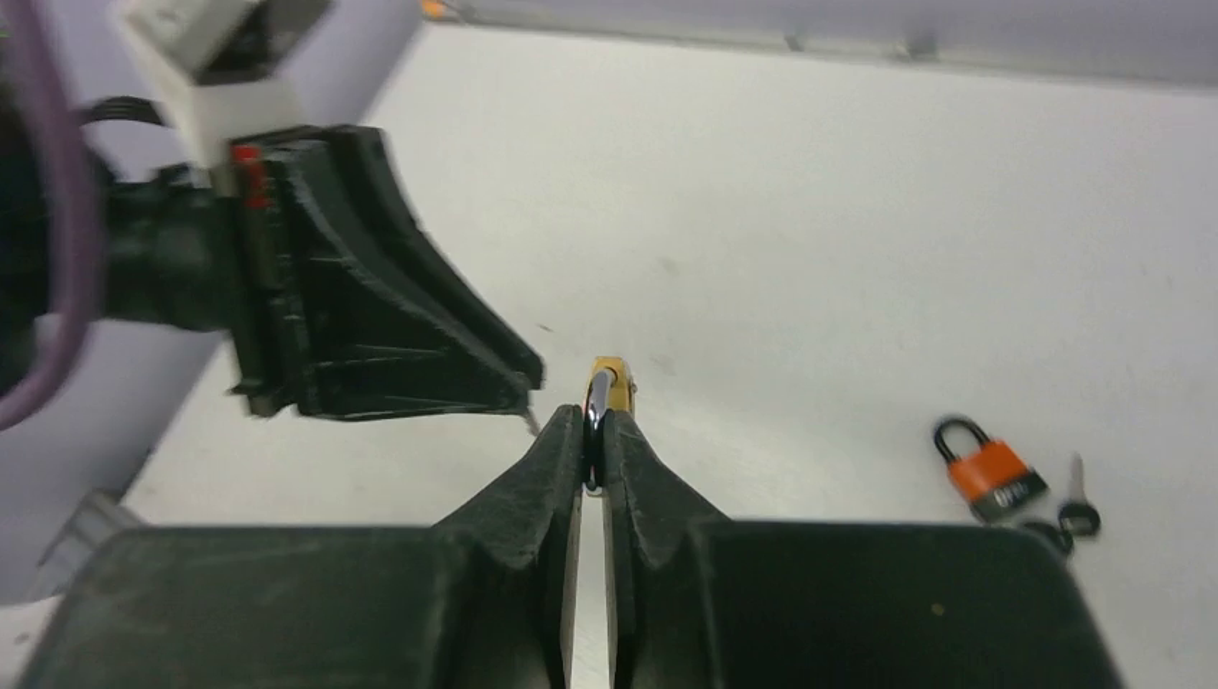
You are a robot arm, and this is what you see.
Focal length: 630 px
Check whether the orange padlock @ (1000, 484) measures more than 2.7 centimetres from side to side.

yes

